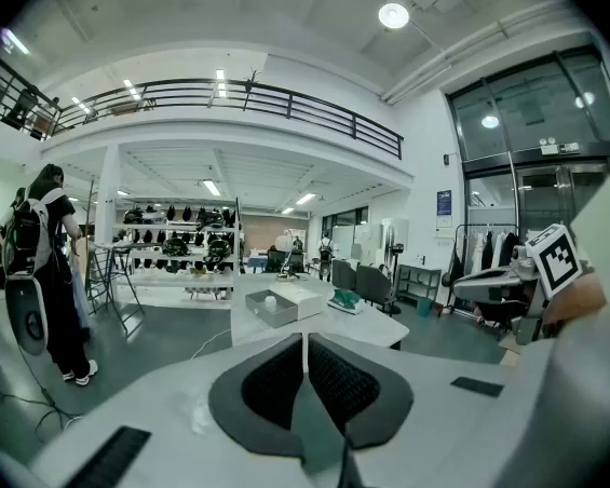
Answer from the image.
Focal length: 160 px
Tell me how far into the scene pixel (x=437, y=338) sits, measured from the camera. Answer in feet. roughly 5 feet
Find which of pixel (x=398, y=134) and pixel (x=335, y=141) lies farther from the camera. pixel (x=398, y=134)
Estimate depth: pixel (x=421, y=305). Answer in feet. roughly 7 feet
How far back from the lens is pixel (x=323, y=224), in feet? roughly 18 feet
the camera and pixel (x=376, y=221) more than 30 feet apart? Reply YES or NO. NO
How far does the camera sit from pixel (x=308, y=235), in feet? roughly 18 feet
